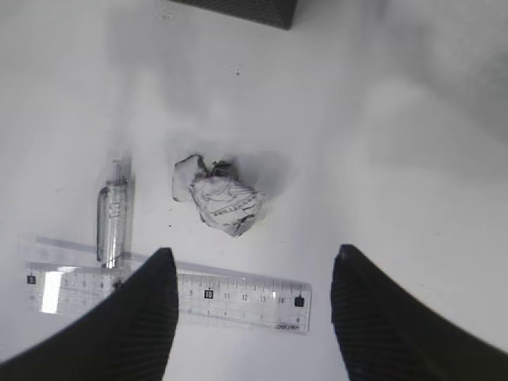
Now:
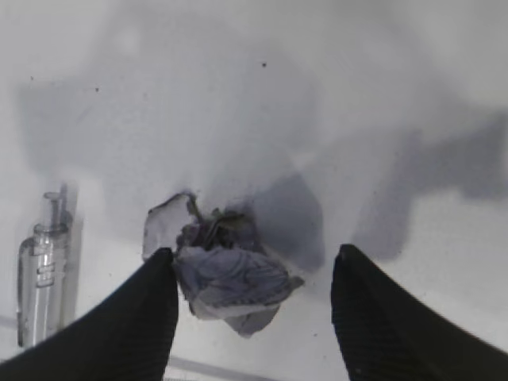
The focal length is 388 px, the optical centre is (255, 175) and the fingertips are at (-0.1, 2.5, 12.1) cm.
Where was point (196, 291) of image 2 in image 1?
[203, 205]
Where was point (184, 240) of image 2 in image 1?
[196, 179]
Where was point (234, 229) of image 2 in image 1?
[225, 171]
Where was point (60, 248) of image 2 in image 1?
[122, 194]
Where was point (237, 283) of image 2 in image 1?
[225, 196]
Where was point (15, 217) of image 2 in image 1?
[94, 177]
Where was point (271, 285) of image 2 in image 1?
[245, 196]
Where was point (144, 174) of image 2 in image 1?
[171, 143]
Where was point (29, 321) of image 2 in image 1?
[104, 241]
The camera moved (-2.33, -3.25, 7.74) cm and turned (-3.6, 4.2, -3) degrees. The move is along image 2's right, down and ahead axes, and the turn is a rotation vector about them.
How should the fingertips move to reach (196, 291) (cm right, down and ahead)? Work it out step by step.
Match in image 1: (203, 205)
Lens distortion: small
Corrected for the turn = (203, 205) rotated by (3.6, -4.2, 3) degrees = (173, 177)
Parallax in y = 177 − 291 = -114 px
Pixels from centre = 177 − 175 = 2 px
Depth = (focal length × move down − pixels from centre × move ahead) ÷ parallax = (388 × (-3.25) − 2 × 7.74) ÷ (-114) = (-1261 − 15.48) ÷ (-114) = -1276.48 ÷ (-114) = 11.2 cm
Right of the camera = (x − centre x) × depth ÷ focal length = (196 − 255) × 11.2 ÷ 388 = -1.7 cm
Down from the camera = (y − centre y) × depth ÷ focal length = (291 − 175) × 11.2 ÷ 388 = 3.3 cm
Offset = (right, down, depth) − fingertips = (-1.7, 3.3, 11.2) − (-0.1, 2.5, 12.1) = (-1.6, 0.8, -0.9) cm
Would the fingertips close on that exact spot? yes
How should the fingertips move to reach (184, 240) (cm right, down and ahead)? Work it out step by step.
Match in image 1: (196, 179)
Lens distortion: small
Corrected for the turn = (196, 179) rotated by (3.6, -4.2, 3) degrees = (167, 151)
Parallax in y = 151 − 240 = -89 px
Pixels from centre = 151 − 175 = -24 px
Depth = (focal length × move down − pixels from centre × move ahead) ÷ parallax = (388 × (-3.25) − (-24) × 7.74) ÷ (-89) = (-1261 − (-185.76)) ÷ (-89) = -1075.24 ÷ (-89) = 12.1 cm
Right of the camera = (x − centre x) × depth ÷ focal length = (184 − 255) × 12.1 ÷ 388 = -2.2 cm
Down from the camera = (y − centre y) × depth ÷ focal length = (240 − 175) × 12.1 ÷ 388 = 2.0 cm
Offset = (right, down, depth) − fingertips = (-2.2, 2.0, 12.1) − (-0.1, 2.5, 12.1) = (-2.1, -0.5, 0.0) cm
Would the fingertips close on that exact spot? maybe
